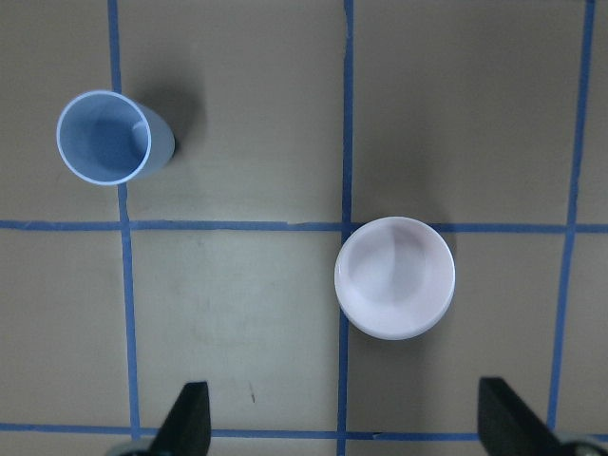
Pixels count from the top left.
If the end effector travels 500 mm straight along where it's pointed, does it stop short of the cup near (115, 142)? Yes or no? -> no
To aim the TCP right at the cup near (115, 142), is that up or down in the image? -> up
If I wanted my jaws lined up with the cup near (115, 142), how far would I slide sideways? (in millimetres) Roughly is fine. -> 206 mm left
